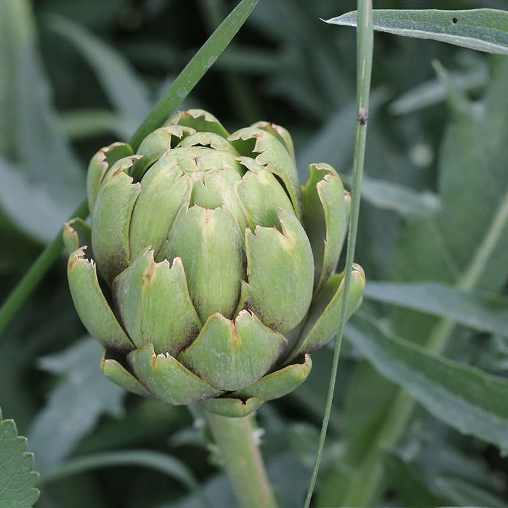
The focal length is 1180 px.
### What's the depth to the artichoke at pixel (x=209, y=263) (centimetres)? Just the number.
36.0

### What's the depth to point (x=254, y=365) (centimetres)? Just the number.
36.3

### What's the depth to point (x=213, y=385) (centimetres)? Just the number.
36.6

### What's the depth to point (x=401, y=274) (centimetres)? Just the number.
53.7

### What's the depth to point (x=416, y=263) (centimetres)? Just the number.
53.5

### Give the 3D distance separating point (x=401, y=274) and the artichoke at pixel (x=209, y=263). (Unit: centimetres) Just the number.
19.6

